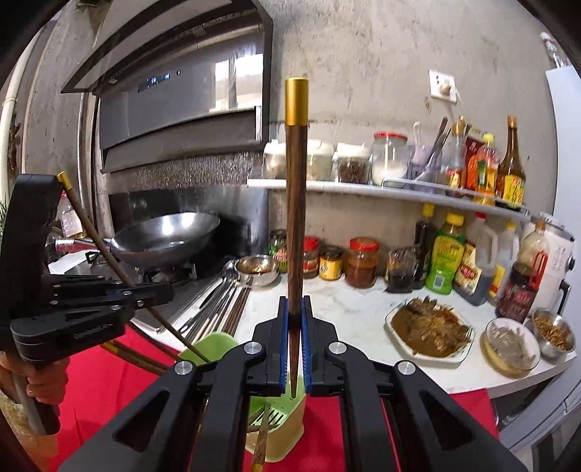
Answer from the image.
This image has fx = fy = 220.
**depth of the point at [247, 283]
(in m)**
approx. 0.609m

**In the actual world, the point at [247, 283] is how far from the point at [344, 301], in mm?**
approx. 270mm

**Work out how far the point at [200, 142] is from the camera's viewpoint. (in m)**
approx. 0.626m

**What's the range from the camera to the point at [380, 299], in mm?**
approx. 560mm

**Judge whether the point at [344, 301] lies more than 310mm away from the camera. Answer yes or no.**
yes

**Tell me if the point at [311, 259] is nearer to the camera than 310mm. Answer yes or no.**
no

